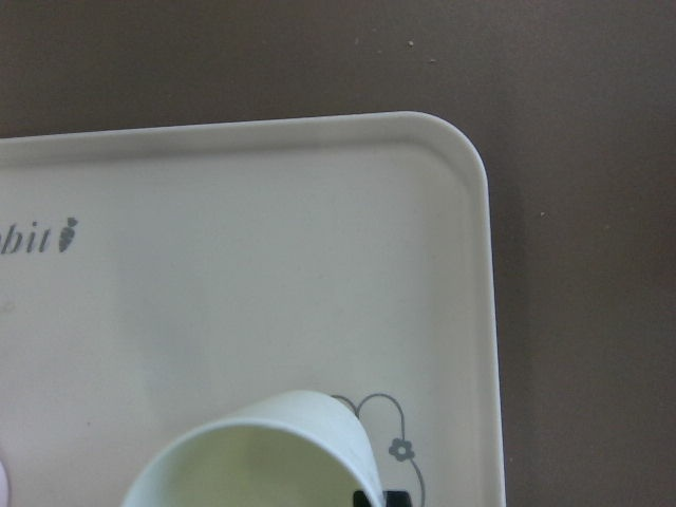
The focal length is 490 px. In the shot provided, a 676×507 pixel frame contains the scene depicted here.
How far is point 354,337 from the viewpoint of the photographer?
217 millimetres

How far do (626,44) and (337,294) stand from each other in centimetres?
17.0

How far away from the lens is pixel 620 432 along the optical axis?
0.20m

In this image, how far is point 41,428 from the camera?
22.9 centimetres

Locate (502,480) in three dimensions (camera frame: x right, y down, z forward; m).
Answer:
(0.069, 0.096, 0.206)

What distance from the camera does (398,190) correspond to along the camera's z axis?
220mm

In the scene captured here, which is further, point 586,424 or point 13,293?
point 13,293

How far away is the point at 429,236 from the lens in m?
0.22

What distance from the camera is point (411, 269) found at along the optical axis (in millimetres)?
217

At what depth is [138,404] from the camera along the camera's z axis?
8.86 inches

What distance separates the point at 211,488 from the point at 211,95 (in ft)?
0.57

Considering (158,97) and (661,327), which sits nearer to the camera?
(661,327)

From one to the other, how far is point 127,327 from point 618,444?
223mm

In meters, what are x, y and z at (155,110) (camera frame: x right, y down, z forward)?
(-0.089, -0.069, 0.236)

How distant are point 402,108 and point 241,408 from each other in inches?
6.09

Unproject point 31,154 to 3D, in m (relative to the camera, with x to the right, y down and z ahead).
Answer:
(-0.150, -0.047, 0.237)

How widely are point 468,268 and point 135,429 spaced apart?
0.17 metres

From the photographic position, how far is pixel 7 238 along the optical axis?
238 mm

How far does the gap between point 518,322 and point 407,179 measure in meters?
0.08

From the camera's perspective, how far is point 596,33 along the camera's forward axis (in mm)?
218

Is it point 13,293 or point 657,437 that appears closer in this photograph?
point 657,437
